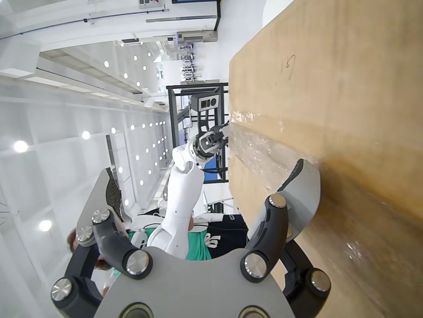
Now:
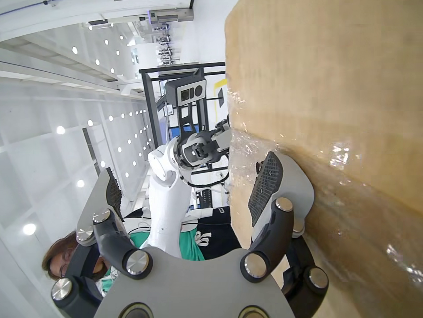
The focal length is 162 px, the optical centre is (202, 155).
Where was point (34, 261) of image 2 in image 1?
[44, 256]
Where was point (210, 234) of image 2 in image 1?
[219, 237]
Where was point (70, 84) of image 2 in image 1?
[100, 94]
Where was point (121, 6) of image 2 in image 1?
[152, 27]
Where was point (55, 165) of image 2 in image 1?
[77, 166]
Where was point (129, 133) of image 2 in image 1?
[148, 143]
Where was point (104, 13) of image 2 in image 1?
[137, 32]
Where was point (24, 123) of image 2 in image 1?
[54, 126]
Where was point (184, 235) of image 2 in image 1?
[194, 235]
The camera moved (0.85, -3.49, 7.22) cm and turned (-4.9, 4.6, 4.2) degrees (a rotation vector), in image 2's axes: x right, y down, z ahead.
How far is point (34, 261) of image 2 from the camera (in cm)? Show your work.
Same point in image 1: (44, 256)
Lens distortion: too large to triangulate
Depth by eye ≈ 268.2 cm
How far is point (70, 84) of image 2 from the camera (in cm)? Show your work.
Same point in image 1: (100, 94)
Lens distortion: small
Without the rotation = (100, 94) rotated by (4.9, -4.6, -4.2) degrees = (71, 82)
Shift in y = 82 - 84 = -2 px, too small to triangulate
Depth by eye ≈ 365.1 cm
